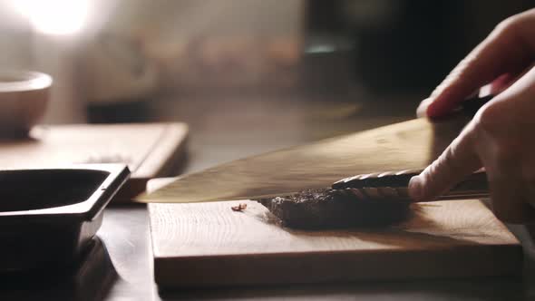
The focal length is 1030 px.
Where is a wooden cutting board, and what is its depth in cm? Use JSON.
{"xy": [342, 250], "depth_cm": 66.2}
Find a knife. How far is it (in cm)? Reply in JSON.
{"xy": [326, 164], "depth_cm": 71.1}
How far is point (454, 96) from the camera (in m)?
0.78
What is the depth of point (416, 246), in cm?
66.8
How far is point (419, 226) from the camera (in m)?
0.72
